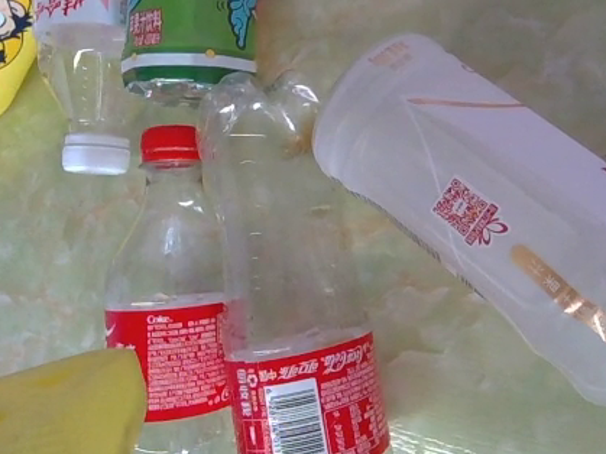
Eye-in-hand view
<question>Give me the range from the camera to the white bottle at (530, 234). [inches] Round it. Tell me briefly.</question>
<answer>The white bottle at (530, 234) sits about 7 inches away.</answer>
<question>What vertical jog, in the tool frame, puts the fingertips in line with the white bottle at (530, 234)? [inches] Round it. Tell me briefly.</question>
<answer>Move 1 inch down.</answer>
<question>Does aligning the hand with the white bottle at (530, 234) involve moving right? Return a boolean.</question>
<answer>true</answer>
